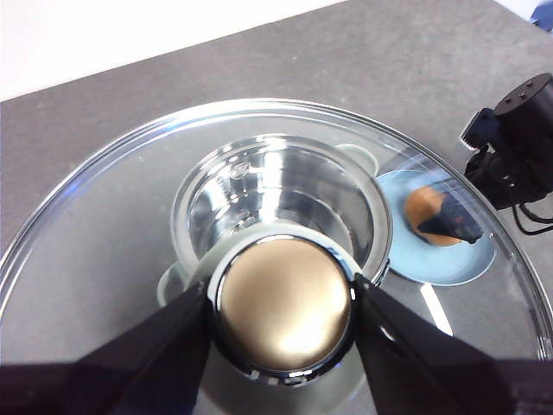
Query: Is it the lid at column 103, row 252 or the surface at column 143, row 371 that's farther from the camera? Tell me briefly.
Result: the lid at column 103, row 252
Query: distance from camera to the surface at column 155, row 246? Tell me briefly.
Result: Maybe 54.7 cm.
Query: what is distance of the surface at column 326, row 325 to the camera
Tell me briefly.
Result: Looks like 10.8 cm.
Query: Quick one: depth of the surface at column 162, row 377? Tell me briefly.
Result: Close to 8.6 cm.
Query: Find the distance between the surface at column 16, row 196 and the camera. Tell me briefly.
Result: Estimated at 58.7 cm.
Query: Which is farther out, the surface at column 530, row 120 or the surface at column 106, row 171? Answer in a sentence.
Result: I think the surface at column 530, row 120.
